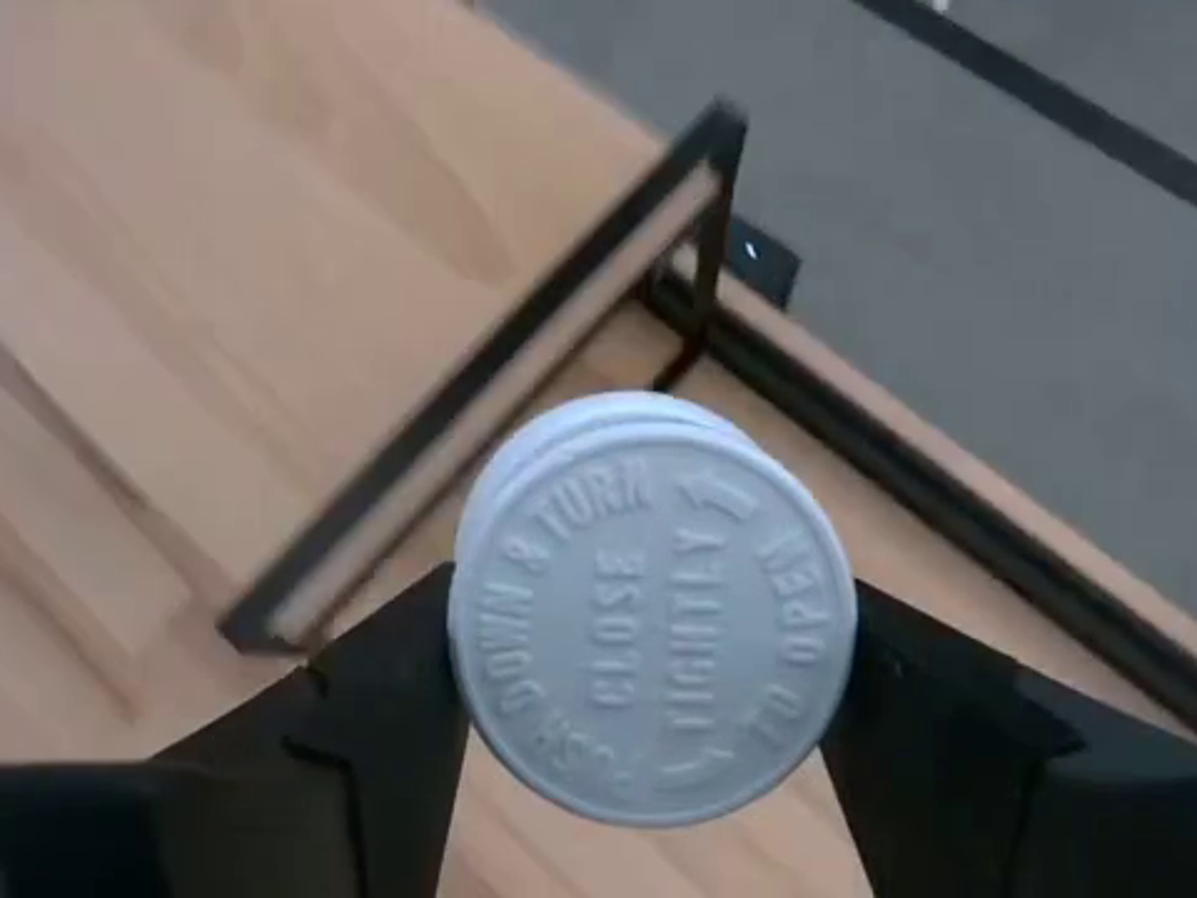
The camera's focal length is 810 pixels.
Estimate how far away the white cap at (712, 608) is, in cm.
8.6
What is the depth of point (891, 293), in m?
1.304
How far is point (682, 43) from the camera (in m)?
1.464
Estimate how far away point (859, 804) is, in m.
0.087
